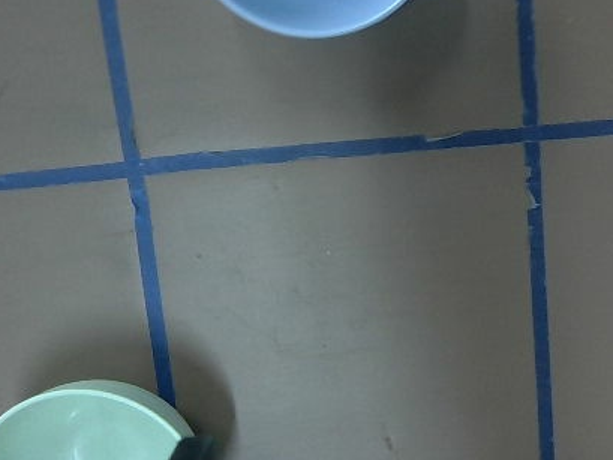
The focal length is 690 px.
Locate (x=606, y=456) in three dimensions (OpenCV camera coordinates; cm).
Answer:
(19.9, 15.0, 45.2)

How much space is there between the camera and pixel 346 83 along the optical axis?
0.410 metres

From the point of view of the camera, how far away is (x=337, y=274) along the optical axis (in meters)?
0.435

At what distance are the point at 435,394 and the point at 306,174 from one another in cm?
16.5

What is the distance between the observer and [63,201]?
0.434 metres

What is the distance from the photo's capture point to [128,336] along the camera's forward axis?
450 mm

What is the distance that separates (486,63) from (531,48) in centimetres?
2.8

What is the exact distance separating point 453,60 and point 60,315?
11.30 inches

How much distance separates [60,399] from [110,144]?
15.3cm

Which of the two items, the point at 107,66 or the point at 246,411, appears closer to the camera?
the point at 107,66

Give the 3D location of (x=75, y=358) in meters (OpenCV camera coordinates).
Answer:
(-0.144, 0.080, 0.455)

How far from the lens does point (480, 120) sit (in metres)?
0.410

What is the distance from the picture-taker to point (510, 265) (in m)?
0.428

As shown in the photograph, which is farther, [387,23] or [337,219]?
[337,219]

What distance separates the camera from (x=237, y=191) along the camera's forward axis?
0.427 metres

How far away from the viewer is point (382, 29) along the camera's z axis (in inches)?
15.83

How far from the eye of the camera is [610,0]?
1.284 ft

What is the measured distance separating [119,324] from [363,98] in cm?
20.7

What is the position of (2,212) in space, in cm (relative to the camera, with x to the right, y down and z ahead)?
(-18.2, -1.1, 43.7)

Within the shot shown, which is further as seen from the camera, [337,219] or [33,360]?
[33,360]

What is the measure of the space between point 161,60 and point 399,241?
179 mm
